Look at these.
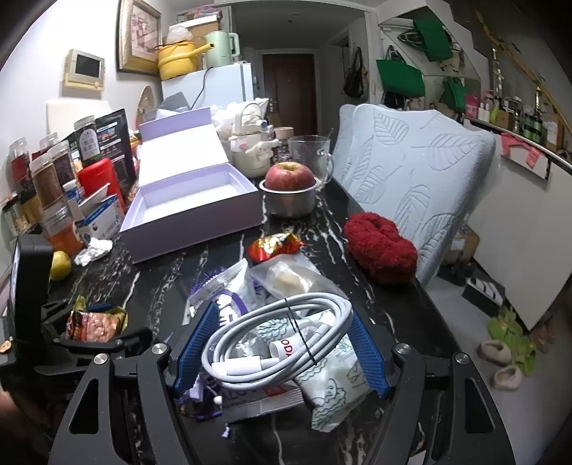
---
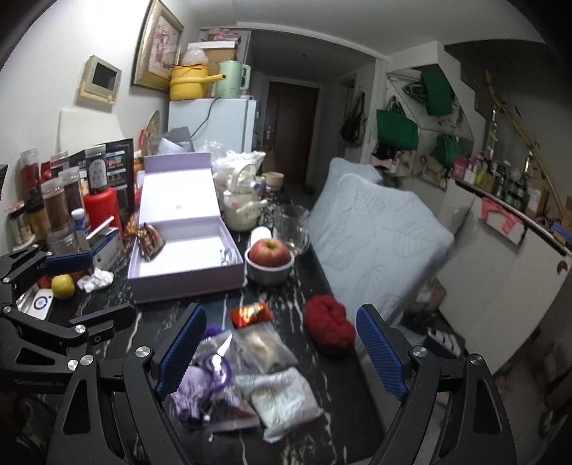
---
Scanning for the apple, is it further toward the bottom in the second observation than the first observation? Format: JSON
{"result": "yes"}

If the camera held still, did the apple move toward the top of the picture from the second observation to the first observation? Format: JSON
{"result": "yes"}

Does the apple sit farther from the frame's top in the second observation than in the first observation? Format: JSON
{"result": "yes"}

